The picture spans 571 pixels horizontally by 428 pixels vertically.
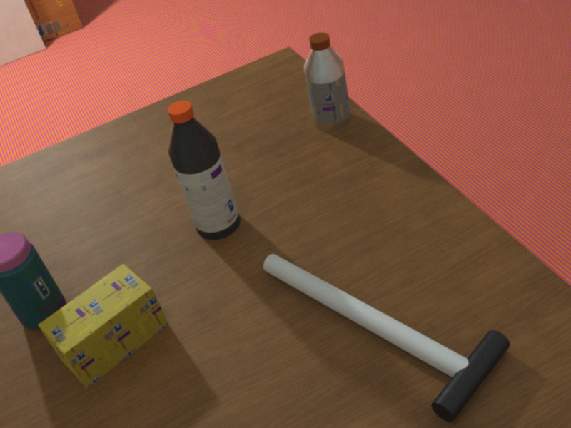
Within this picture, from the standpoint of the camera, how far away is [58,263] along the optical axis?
3.282 feet

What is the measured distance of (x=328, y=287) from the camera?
845mm

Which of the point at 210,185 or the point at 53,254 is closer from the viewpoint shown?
the point at 210,185

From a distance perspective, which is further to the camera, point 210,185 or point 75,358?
point 210,185

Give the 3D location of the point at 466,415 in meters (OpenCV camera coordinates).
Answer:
(0.185, 0.206, 0.720)

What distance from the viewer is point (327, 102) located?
3.529ft

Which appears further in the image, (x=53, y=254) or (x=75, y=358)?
(x=53, y=254)

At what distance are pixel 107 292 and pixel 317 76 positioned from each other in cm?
44.5

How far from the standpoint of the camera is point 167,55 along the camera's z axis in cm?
273.8

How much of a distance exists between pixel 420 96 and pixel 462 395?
1.647 meters

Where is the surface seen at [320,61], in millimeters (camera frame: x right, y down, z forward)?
(51, -225, 1040)

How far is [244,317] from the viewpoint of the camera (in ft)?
2.846

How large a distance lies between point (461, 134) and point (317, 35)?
112.9cm

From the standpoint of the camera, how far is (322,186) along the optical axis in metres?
1.020

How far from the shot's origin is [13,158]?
239.6 cm

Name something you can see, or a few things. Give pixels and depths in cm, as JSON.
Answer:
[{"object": "hammer", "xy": [404, 338], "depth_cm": 77.4}, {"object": "bottle", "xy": [327, 85], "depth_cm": 105.5}]

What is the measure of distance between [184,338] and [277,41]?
197.6 cm

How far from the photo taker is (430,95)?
87.96 inches
